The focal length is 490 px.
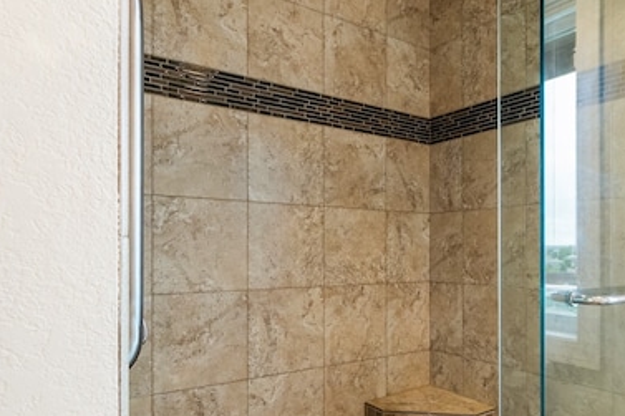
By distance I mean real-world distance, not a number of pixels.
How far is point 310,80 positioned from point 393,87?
493 mm

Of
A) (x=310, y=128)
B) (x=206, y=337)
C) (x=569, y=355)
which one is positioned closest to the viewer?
(x=569, y=355)

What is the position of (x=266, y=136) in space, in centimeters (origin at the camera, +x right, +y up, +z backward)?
(-19, 29, -214)

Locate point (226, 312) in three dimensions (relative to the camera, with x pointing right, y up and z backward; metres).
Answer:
(-0.34, -0.43, -1.96)

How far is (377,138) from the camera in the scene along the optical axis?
8.03 ft

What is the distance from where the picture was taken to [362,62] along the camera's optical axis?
2.45 metres

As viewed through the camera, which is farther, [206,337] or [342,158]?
[342,158]

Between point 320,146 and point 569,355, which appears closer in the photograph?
point 569,355

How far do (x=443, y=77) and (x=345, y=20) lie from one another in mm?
591

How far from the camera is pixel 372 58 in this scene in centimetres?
248

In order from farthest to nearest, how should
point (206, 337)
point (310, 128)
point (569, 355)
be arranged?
1. point (310, 128)
2. point (206, 337)
3. point (569, 355)

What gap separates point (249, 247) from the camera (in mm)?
2050

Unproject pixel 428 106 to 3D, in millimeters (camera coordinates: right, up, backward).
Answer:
(637, 537, -2646)

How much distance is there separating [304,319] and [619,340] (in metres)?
1.26

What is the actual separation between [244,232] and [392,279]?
2.68 feet

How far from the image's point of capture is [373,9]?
251cm

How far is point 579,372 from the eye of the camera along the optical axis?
46.0 inches

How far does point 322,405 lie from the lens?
7.00 ft

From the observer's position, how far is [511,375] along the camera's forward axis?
118 cm

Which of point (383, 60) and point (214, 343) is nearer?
point (214, 343)

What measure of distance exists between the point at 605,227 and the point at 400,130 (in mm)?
1385

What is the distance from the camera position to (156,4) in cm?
195

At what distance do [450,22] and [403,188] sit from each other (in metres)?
0.89
